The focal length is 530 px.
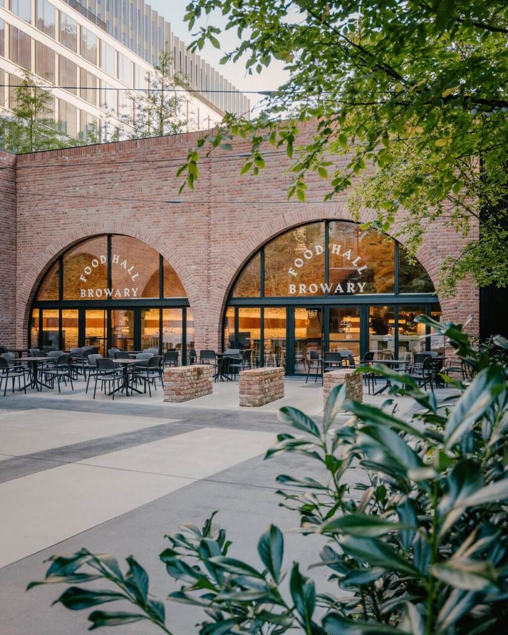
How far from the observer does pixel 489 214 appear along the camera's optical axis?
13.2 m

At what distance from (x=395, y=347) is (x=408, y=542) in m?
15.0

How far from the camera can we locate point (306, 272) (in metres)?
16.7

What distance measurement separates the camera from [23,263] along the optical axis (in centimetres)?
1991

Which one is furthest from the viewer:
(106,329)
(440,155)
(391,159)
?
(106,329)

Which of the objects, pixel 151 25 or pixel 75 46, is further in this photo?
pixel 151 25

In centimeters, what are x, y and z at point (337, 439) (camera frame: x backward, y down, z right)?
(-135, 31, 21)

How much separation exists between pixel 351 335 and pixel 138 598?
604 inches

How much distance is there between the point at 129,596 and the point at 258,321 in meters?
16.0

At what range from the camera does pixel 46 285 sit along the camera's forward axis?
20.0m

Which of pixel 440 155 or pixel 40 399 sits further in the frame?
pixel 40 399

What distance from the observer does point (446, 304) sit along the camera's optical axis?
1448 cm

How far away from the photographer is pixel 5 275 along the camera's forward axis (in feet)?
64.6

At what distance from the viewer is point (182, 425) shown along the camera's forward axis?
9016 mm

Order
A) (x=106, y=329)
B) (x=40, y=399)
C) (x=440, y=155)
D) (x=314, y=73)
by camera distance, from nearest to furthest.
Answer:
(x=314, y=73), (x=440, y=155), (x=40, y=399), (x=106, y=329)

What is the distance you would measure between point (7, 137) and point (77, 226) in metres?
11.0

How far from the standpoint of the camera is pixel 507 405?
1018 mm

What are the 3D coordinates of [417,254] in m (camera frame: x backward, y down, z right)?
(-14.80, -1.75, 4.54)

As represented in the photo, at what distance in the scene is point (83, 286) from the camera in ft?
64.2

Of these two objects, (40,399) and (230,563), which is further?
(40,399)

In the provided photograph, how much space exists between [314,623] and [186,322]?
17.1 meters

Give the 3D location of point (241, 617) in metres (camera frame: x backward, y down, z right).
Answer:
(-1.11, 0.62, -0.03)

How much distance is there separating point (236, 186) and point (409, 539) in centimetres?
1656
